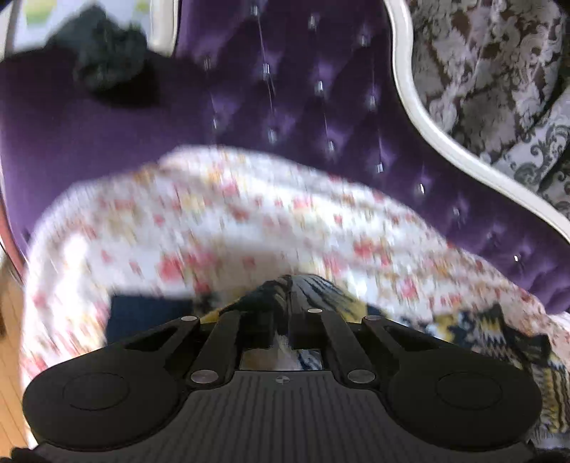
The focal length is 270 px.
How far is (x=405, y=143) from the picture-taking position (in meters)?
0.425

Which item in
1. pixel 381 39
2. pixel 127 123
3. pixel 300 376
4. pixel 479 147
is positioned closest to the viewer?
pixel 300 376

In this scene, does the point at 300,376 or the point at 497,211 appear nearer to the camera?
the point at 300,376

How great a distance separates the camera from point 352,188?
1.365 ft

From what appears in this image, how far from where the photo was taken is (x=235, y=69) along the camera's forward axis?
0.365 metres

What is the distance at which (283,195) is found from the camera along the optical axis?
32.8cm

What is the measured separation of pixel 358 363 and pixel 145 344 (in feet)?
0.220

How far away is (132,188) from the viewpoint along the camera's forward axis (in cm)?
26.4

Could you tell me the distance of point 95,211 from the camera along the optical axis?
214mm

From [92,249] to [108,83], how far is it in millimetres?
174

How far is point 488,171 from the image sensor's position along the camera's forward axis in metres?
0.395

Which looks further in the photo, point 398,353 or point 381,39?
point 381,39

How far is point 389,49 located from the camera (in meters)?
0.366

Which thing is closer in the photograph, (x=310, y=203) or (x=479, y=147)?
(x=310, y=203)

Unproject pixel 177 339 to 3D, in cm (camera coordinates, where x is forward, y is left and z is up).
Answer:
(7.6, 3.3, -3.3)

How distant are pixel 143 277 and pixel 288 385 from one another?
0.557 feet

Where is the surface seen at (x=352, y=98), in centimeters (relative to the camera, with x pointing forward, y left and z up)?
(40.6, -12.4, 24.3)

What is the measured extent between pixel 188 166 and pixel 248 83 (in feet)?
0.605

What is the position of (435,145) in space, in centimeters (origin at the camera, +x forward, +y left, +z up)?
(42.0, -29.3, 17.5)

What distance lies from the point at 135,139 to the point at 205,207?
140mm

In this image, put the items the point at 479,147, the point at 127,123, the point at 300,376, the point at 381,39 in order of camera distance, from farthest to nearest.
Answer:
1. the point at 479,147
2. the point at 381,39
3. the point at 127,123
4. the point at 300,376

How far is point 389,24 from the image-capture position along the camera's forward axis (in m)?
0.340

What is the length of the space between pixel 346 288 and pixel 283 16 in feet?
1.398
